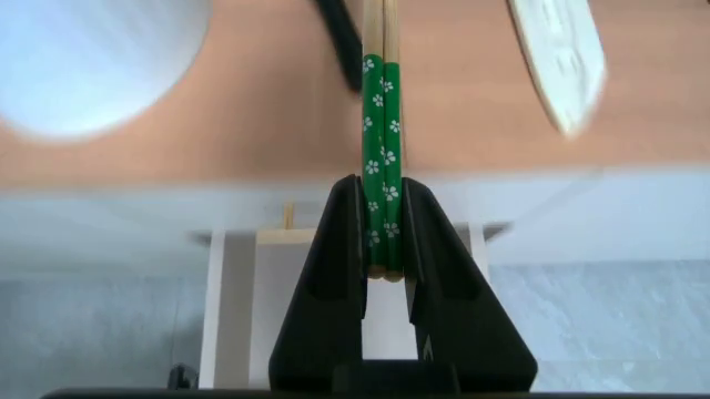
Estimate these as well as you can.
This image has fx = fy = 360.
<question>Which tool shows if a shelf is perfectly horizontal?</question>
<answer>a spirit level</answer>
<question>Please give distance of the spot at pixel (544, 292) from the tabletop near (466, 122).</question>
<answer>about 806 millimetres</answer>
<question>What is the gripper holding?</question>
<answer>a pair of chopsticks</answer>
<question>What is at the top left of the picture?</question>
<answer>It is a round white object that looks like a plate.</answer>
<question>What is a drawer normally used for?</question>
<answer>A drawer is used for storing things out of the way.</answer>
